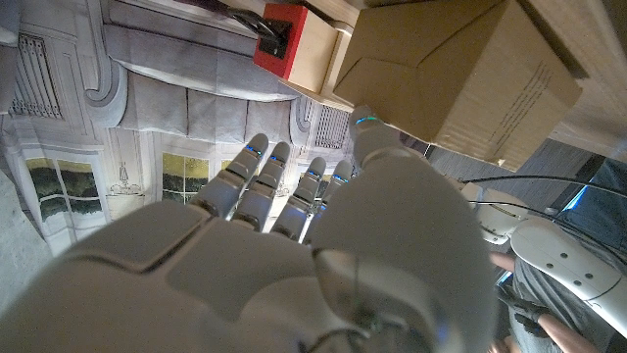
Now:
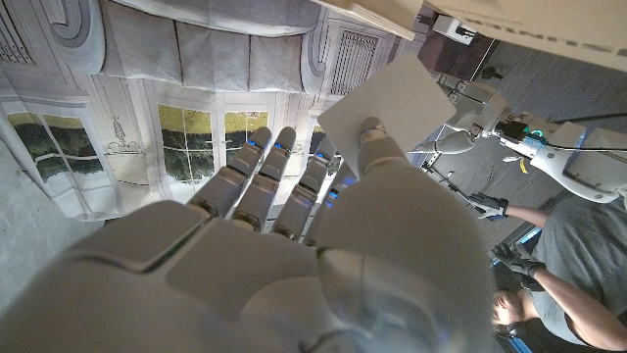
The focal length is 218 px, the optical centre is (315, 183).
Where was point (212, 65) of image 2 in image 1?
[214, 122]
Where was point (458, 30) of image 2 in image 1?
hidden
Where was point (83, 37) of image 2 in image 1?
[109, 99]
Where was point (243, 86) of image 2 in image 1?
[240, 139]
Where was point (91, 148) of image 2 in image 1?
[95, 190]
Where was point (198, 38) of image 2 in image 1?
[205, 102]
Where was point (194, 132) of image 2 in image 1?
[192, 177]
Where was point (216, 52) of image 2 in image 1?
[218, 112]
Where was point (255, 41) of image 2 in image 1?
[252, 105]
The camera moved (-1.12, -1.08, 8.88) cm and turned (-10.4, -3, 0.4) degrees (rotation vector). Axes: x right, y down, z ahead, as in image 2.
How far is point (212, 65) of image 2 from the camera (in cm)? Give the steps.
Same point in image 1: (214, 122)
Lens distortion: small, but non-square pixels can throw off triangulation
Depth: about 61.4 cm
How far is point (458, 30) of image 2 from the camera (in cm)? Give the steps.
Same point in image 1: hidden, so can't triangulate
Depth: about 78.0 cm
